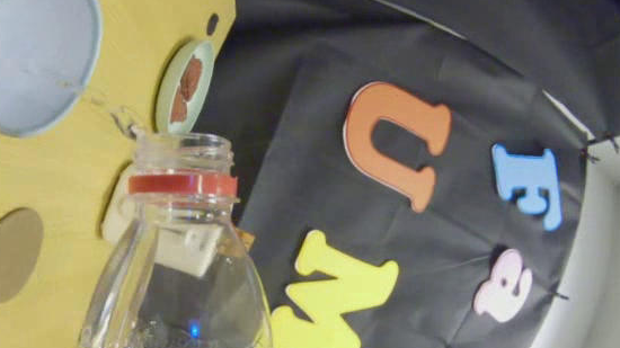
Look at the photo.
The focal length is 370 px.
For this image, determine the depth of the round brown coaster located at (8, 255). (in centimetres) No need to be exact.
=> about 26 centimetres
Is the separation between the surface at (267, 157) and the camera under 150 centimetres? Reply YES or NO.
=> YES
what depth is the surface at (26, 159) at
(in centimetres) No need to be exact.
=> about 26 centimetres
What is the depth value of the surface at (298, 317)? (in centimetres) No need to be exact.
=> about 82 centimetres
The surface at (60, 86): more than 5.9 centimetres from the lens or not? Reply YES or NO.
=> YES
